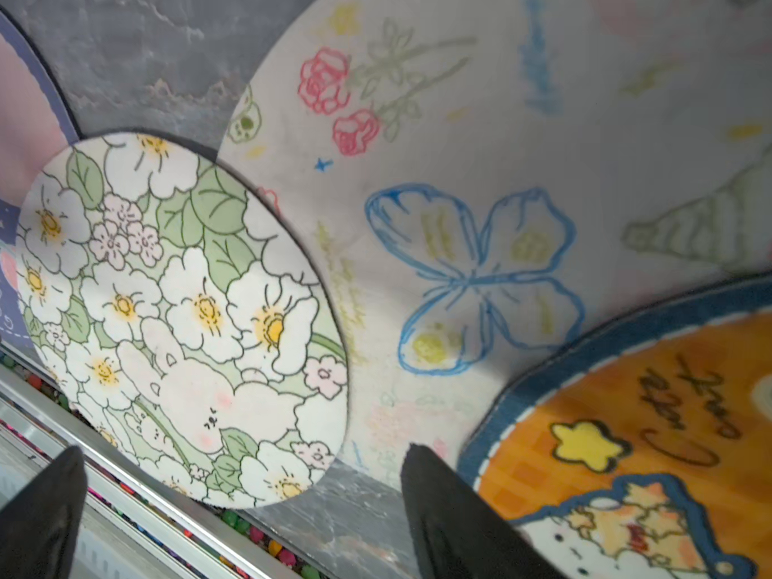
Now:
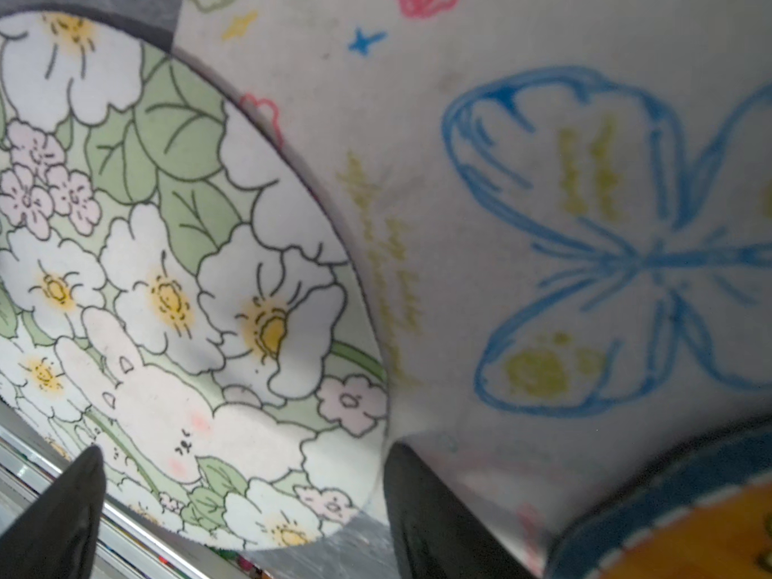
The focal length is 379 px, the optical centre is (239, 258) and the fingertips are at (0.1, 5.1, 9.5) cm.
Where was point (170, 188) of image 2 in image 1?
[211, 238]
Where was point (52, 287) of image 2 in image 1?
[121, 303]
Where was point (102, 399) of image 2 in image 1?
[149, 388]
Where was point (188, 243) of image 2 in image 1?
[221, 272]
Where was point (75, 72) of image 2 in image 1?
[154, 168]
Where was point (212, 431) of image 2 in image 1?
[232, 406]
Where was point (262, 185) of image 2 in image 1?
[268, 238]
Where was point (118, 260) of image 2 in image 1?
[172, 283]
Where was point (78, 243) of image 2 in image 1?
[144, 272]
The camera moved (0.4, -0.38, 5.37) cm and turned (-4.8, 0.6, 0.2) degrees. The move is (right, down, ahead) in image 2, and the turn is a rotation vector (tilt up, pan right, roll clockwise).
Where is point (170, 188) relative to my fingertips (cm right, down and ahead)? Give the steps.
Same point in image 1: (211, 238)
Lens distortion: small
With the camera's turn undone = (211, 238) rotated by (4.8, -0.6, -0.2) degrees = (207, 206)
Disparity in x = 207 − 170 = 37 px
Pixels from centre = 207 − 239 = -32 px
Depth = (focal length × move right − pixels from centre × move ahead) / disparity = (379 × 0.4 − (-32) × 5.37) / 37 = (151.6 − (-171.84)) / 37 = 323.44 / 37 = 8.7 cm
Right of the camera = (x − centre x) × depth / focal length = (170 − 239) × 8.7 / 379 = -1.6 cm
Down from the camera = (y − centre y) × depth / focal length = (188 − 258) × 8.7 / 379 = -1.6 cm
From the fingertips = (right, down, depth) − fingertips = (-1.6, -1.6, 8.7) − (0.1, 5.1, 9.5) = (-1.7, -6.7, -0.8) cm
Would the fingertips close on that exact spot? no
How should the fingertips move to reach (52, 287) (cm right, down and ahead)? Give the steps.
Same point in image 1: (121, 303)
Lens distortion: small
With the camera's turn undone = (121, 303) rotated by (4.8, -0.6, -0.2) degrees = (118, 272)
Disparity in x = 118 − 52 = 66 px
Pixels from centre = 118 − 239 = -121 px
Depth = (focal length × move right − pixels from centre × move ahead) / disparity = (379 × 0.4 − (-121) × 5.37) / 66 = (151.6 − (-649.77)) / 66 = 801.37 / 66 = 12.1 cm
Right of the camera = (x − centre x) × depth / focal length = (52 − 239) × 12.1 / 379 = -6.0 cm
Down from the camera = (y − centre y) × depth / focal length = (287 − 258) × 12.1 / 379 = 0.9 cm
From the fingertips = (right, down, depth) − fingertips = (-6.0, 0.9, 12.1) − (0.1, 5.1, 9.5) = (-6.1, -4.2, 2.6) cm
Would the fingertips close on that exact spot? no
